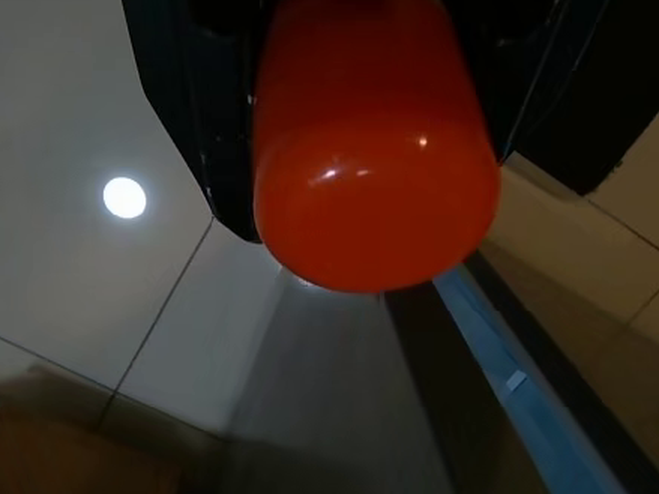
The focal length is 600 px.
what is distance of the spot at 367,213 to the camera Approximately 6.3 centimeters.
distance camera the spot at 430,256 Approximately 6.6 centimeters.
What is the depth value of the glossy orange-red rounded bottle @ 374,123? Approximately 5.9 centimeters.
how far is it the glossy orange-red rounded bottle @ 374,123 to the spot at 538,71 Approximately 2.7 centimeters.
Please report the distance between the lens and the spot at 538,71. Approximately 7.4 centimeters.
Checking: how far is the spot at 297,233 from the spot at 368,53? Approximately 2.0 centimeters.
distance from camera to the spot at 297,98? Approximately 6.3 centimeters.
I need the actual distance from the spot at 430,256 to the spot at 397,243, not the on-screen one. Approximately 0.4 centimeters.
